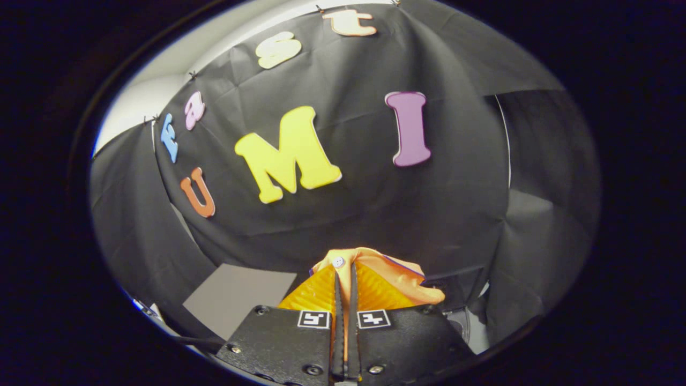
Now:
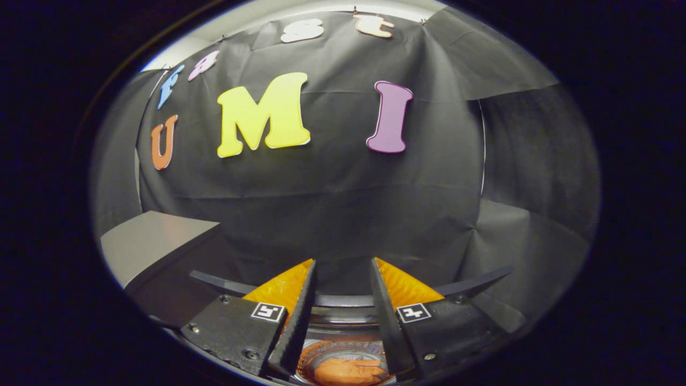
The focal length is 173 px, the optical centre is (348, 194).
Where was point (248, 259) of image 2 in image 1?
hidden
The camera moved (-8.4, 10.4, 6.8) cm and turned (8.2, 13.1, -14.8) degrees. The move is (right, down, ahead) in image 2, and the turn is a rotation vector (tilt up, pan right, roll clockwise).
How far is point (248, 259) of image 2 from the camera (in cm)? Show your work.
In image 1: hidden, so can't triangulate
Depth by eye ≈ 57.1 cm
